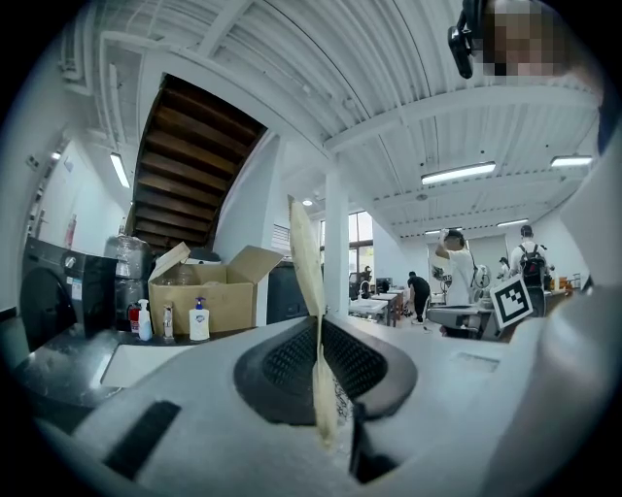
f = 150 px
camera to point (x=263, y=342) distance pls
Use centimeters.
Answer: About 7.0 cm.
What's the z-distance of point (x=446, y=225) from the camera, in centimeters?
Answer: The camera is 355.1 cm from point (x=446, y=225).
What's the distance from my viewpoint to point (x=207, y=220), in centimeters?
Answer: 197.4 cm.
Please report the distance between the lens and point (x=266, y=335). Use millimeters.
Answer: I'd estimate 78 mm.
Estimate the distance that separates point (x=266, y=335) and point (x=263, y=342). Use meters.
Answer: My estimate is 0.007 m.
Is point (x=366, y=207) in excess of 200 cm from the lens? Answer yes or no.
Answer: yes
